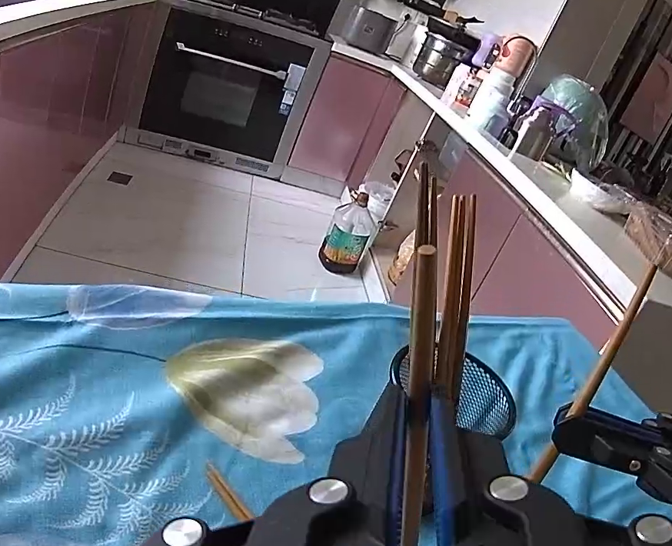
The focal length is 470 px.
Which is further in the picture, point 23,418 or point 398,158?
point 398,158

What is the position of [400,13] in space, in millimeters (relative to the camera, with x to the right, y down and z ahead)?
(340, -1572, 2543)

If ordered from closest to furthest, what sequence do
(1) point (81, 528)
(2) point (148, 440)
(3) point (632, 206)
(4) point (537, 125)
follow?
(1) point (81, 528) < (2) point (148, 440) < (3) point (632, 206) < (4) point (537, 125)

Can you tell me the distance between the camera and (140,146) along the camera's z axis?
7.572 ft

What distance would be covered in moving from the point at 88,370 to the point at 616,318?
77.1 centimetres

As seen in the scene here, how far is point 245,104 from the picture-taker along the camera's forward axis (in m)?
2.28

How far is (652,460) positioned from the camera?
0.15m

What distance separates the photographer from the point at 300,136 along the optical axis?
2.40m

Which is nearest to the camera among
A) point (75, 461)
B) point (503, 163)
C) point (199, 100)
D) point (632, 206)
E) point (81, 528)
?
point (81, 528)

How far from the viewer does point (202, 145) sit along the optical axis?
2.37m

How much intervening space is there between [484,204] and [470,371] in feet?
3.19

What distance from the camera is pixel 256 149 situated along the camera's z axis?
242.3 cm

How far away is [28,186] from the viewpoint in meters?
1.21

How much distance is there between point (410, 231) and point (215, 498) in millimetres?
1741

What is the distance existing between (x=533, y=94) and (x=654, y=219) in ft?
3.31

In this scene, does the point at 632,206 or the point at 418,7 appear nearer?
the point at 632,206

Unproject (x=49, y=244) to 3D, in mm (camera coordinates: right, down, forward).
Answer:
(-1029, -101, 1460)

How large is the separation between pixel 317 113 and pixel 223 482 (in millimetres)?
2263

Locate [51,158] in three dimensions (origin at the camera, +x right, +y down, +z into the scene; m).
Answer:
(-0.975, -0.378, 1.356)

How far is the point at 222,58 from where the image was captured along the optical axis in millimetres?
2104

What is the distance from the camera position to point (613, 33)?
5.079ft

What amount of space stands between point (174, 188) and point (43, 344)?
6.322 feet

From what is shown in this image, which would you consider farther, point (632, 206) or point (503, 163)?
point (503, 163)
